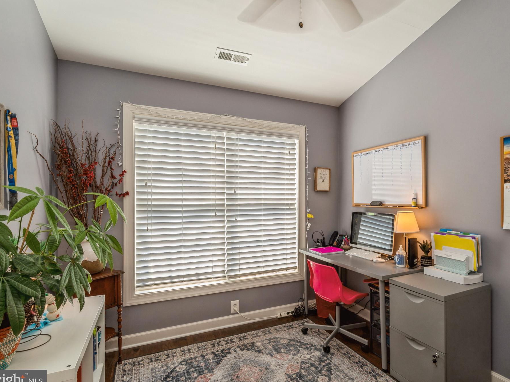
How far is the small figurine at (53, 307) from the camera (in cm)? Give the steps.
Edges: (50, 293), (52, 321)
Physical span: about 13.5 cm
Span in the image = sqrt((52 - 50)^2 + (321 - 293)^2) = 28 px
Focal length: about 260 px
Distance = focal length * physical span / span in the image = 260 * 13.5 / 28 = 125.4 cm
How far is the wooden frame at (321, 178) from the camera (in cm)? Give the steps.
Edges: (322, 167), (322, 191)
Physical span: about 29.2 cm
Span in the image = 191 - 167 = 24 px
Distance = focal length * physical span / span in the image = 260 * 29.2 / 24 = 316.3 cm
